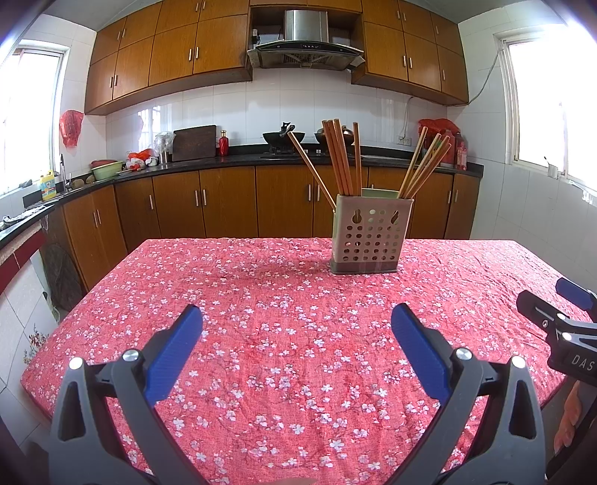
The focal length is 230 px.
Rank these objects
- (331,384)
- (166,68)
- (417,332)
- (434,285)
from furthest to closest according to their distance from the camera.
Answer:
(166,68) > (434,285) > (331,384) > (417,332)

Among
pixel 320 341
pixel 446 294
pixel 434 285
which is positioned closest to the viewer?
pixel 320 341

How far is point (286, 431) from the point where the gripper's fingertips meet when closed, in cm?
13.5

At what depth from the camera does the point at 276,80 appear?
5.337 feet

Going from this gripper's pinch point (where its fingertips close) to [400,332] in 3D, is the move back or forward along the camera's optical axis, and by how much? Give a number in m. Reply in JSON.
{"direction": "back", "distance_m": 0.032}

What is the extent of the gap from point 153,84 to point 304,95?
128.8cm

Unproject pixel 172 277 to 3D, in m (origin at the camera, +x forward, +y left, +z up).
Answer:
(0.379, 0.234, -0.063)

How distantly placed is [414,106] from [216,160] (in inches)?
75.77

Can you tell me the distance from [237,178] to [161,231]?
0.712 metres

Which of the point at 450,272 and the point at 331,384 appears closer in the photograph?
the point at 331,384

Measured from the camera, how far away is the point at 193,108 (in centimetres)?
164.7

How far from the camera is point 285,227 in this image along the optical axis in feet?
5.187

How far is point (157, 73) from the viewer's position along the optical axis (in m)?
1.167

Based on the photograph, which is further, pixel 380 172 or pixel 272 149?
pixel 272 149

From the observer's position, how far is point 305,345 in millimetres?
256

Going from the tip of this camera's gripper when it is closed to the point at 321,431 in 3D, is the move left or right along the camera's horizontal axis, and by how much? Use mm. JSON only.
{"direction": "right", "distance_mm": 22}

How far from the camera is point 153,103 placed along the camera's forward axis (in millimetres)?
1559

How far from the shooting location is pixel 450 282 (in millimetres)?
366

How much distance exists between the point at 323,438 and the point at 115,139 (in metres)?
2.726

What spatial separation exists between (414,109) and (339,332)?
236.6cm

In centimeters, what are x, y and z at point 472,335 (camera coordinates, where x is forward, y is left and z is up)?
(23.8, -25.1, -13.2)

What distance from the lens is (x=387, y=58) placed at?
1.276 m

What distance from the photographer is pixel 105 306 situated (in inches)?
10.84

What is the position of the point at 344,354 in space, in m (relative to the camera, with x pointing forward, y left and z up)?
(0.241, -0.054, -0.128)

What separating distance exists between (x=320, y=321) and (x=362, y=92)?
2.131m

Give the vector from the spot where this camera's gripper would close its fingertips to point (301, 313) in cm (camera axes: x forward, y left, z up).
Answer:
(17.7, -0.6, -6.2)

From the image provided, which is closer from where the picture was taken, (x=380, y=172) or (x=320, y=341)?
(x=320, y=341)
